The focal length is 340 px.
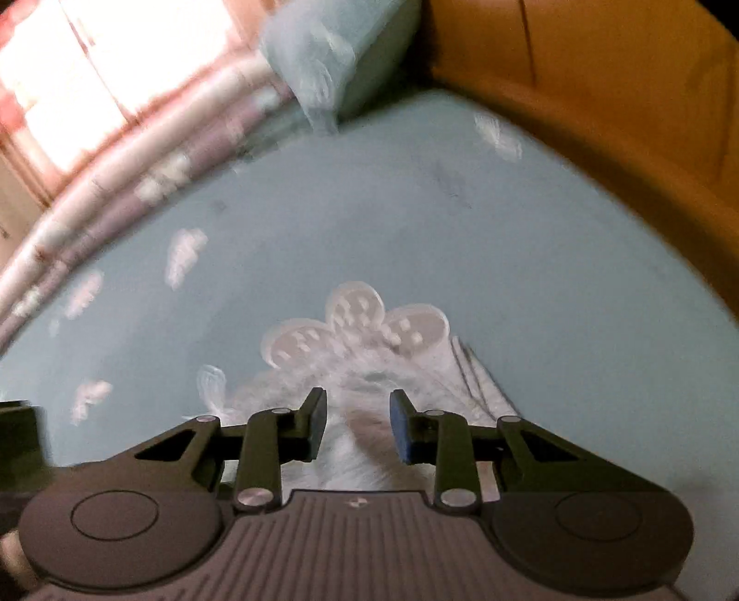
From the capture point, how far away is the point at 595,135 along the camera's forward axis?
238 millimetres

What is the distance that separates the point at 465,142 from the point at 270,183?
31.3cm

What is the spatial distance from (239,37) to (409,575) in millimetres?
2285

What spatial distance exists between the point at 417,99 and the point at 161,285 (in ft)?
1.828

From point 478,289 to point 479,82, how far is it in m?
0.360

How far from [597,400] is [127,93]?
7.960ft

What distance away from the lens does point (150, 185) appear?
2.217ft

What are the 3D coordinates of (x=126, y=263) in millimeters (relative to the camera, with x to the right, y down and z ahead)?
(-478, -109, 591)

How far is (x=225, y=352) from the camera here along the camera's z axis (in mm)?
319

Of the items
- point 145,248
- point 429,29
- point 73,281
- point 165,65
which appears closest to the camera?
point 429,29

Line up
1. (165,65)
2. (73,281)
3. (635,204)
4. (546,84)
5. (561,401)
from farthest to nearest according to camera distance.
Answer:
(165,65) → (73,281) → (546,84) → (635,204) → (561,401)

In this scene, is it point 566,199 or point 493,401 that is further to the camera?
point 566,199

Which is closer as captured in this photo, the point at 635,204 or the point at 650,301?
the point at 650,301

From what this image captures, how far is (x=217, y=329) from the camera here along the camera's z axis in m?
0.345

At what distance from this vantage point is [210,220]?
0.527 meters

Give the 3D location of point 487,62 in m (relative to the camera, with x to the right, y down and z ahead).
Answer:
(0.183, -0.355, 0.357)

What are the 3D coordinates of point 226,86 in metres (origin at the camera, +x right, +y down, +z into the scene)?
(-0.300, -0.528, 0.615)

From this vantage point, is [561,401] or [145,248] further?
[145,248]

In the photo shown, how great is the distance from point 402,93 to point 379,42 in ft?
0.513

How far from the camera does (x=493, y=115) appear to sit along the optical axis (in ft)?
1.355

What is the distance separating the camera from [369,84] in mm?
530

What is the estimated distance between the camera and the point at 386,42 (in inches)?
18.04

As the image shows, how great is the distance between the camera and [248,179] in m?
0.577
